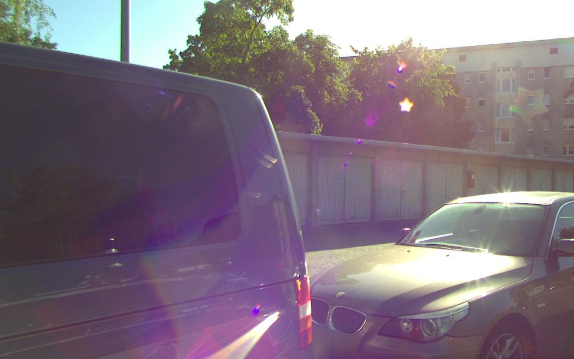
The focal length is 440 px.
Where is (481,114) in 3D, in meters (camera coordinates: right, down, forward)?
(21.73, -6.94, 47.44)

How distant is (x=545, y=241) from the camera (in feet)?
14.2

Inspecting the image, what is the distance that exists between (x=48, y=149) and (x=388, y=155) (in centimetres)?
1526

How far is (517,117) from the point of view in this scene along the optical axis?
45.9 m

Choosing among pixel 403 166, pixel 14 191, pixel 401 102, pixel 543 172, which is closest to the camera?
pixel 14 191

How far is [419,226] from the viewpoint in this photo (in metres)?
4.68

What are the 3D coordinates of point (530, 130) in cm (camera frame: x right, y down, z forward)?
(2626, -507, 4528)

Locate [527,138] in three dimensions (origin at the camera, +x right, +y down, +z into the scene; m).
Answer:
(25.97, -4.24, 45.45)

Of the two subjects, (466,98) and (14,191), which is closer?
(14,191)

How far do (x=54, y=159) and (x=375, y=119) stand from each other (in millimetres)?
29645

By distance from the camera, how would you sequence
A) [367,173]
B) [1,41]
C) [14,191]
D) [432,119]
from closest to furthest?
[14,191] < [1,41] < [367,173] < [432,119]

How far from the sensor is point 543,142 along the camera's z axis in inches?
1761

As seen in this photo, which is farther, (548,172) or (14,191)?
(548,172)

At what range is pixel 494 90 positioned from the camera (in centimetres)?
4741

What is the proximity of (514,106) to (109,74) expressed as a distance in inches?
2044

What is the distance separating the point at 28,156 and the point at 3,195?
138 millimetres

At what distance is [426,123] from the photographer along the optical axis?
103 feet

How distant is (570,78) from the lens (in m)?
43.7

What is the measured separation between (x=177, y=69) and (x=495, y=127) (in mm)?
50979

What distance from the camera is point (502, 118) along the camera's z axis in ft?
153

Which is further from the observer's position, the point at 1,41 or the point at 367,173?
the point at 367,173

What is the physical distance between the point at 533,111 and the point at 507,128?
624 cm

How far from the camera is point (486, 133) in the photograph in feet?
155
